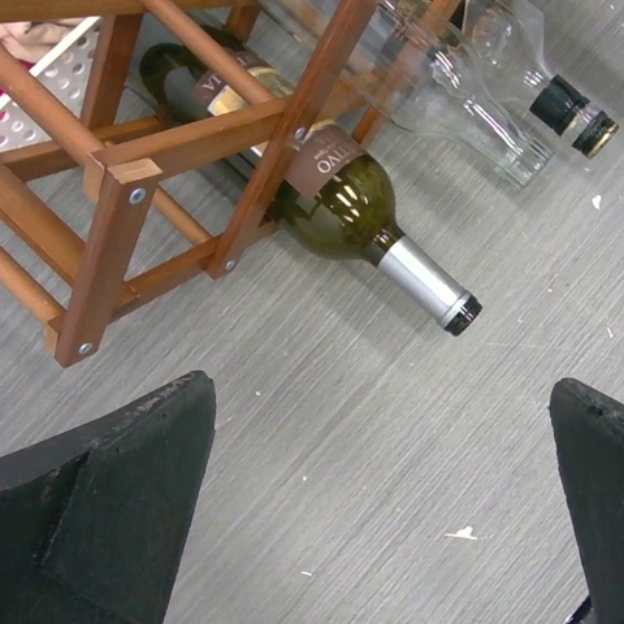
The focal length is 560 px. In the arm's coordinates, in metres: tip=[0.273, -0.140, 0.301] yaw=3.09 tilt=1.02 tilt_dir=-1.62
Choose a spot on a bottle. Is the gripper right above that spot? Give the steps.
Bottle: pixel (330, 208)
Going straight down, the gripper lands at: (385, 395)
Error right in the picture ≈ -0.034 m
Error up in the picture ≈ 0.111 m
Picture right, in the arm's axes = (cos(yaw), sin(yaw)) = (cos(3.09), sin(3.09)) = (-0.999, 0.052)
Picture up, in the arm's axes = (-sin(yaw), cos(yaw)) = (-0.052, -0.999)
Move = error right × picture right + error up × picture up = -0.034 × (-0.999, 0.052) + 0.111 × (-0.052, -0.999) = (0.028, -0.113) m
Target = tip + move = (0.273, -0.140) + (0.028, -0.113) = (0.301, -0.253) m
Length of the move = √(0.028² + (-0.113)²) = 0.116 m
Lined up (within 0.02 m)? 0.116 ≥ 0.02, so no
